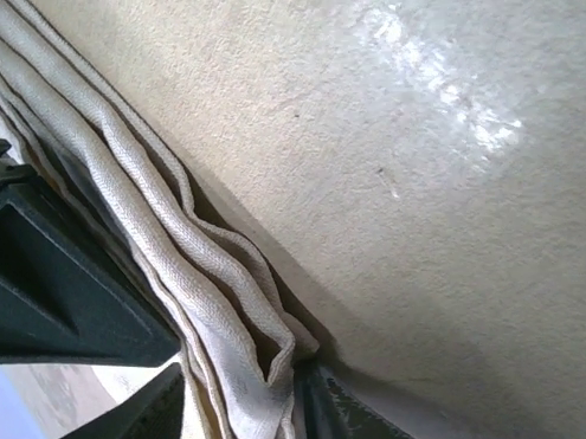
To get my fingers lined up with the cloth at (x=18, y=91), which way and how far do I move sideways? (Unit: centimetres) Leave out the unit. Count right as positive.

-8.2

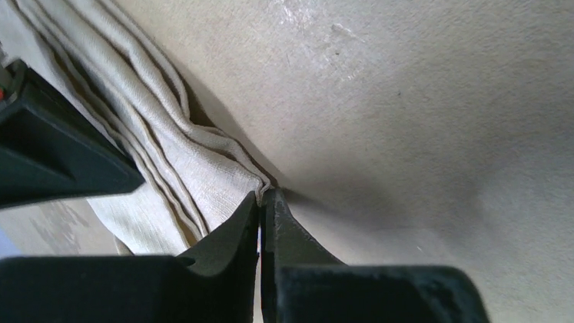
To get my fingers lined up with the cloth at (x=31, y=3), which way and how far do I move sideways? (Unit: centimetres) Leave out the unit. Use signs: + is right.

-13.4

